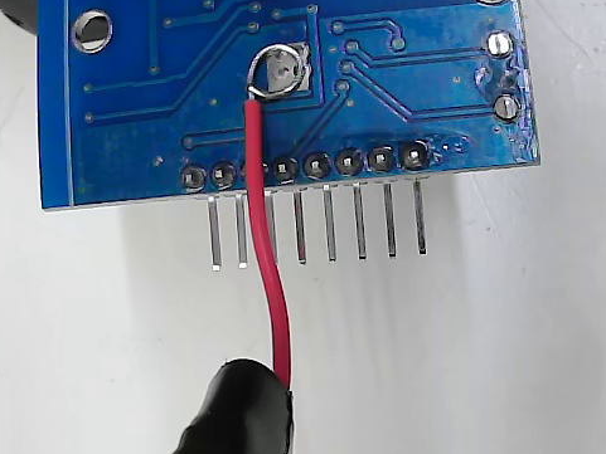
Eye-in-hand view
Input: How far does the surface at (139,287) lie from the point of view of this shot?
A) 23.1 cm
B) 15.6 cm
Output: A
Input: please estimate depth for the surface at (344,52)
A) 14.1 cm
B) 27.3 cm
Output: A
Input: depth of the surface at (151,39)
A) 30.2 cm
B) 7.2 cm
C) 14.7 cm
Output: C
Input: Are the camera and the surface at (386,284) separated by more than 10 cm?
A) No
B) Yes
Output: B
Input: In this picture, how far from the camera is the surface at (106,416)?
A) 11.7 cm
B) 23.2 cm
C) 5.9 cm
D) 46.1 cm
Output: B
